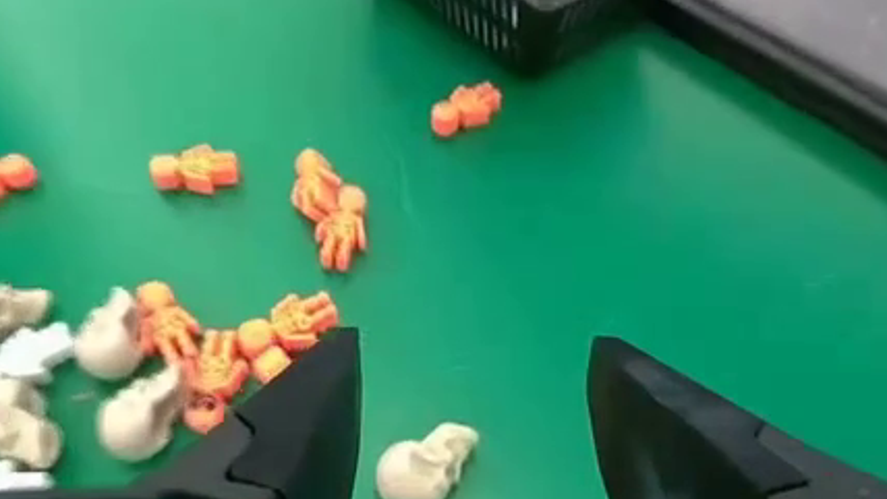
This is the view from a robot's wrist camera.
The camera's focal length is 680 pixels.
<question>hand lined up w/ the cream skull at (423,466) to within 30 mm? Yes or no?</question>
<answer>No</answer>
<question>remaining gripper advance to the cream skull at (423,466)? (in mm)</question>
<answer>Estimated 64 mm.</answer>
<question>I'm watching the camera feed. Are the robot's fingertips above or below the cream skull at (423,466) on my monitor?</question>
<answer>The robot's fingertips appear above the cream skull at (423,466) in the camera image.</answer>
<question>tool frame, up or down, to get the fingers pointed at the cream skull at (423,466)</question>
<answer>Move the gripper down.</answer>
